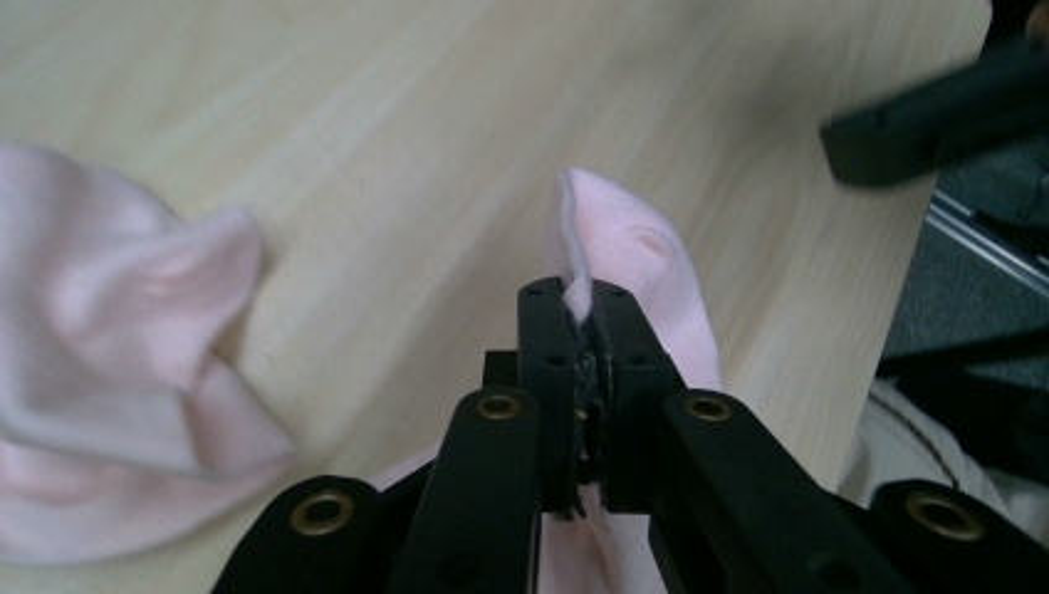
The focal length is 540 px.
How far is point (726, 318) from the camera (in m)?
0.180
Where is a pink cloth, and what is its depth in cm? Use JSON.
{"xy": [144, 441], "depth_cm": 10.7}
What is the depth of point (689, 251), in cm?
18.7
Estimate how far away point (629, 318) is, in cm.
9.0
